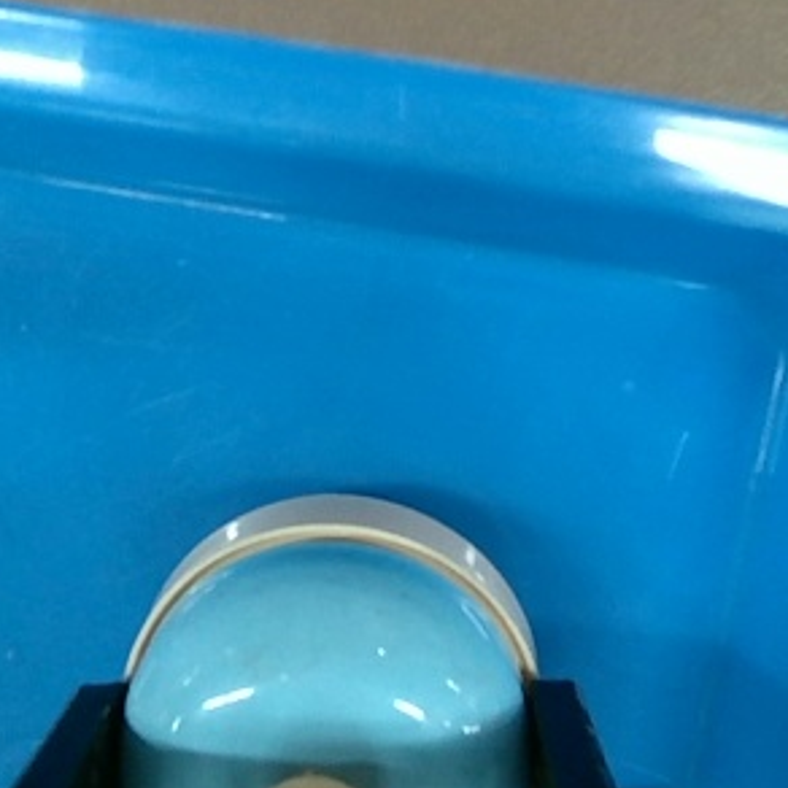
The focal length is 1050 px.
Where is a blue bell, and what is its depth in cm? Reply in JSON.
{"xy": [327, 732], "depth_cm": 12.9}
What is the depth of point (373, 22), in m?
0.167
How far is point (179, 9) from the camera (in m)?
0.170
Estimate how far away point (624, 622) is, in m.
0.173
